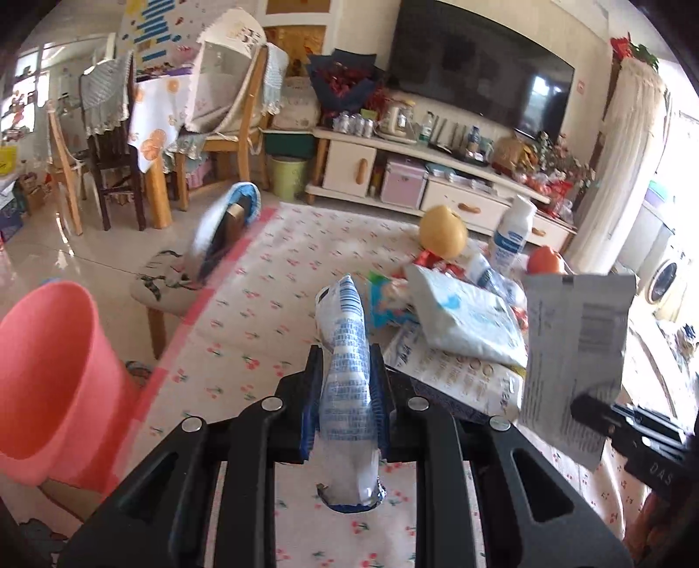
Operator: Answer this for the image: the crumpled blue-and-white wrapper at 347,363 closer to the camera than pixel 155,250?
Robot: Yes
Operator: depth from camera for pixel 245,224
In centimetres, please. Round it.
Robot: The depth is 51 cm.
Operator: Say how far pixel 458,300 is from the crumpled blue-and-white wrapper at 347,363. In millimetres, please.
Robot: My estimate is 181 mm.
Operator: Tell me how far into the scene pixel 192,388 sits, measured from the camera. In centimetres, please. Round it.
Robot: Approximately 19 cm.
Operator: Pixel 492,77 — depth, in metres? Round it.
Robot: Depth: 1.07 m.
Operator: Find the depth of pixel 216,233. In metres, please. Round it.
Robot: About 0.41 m from the camera.
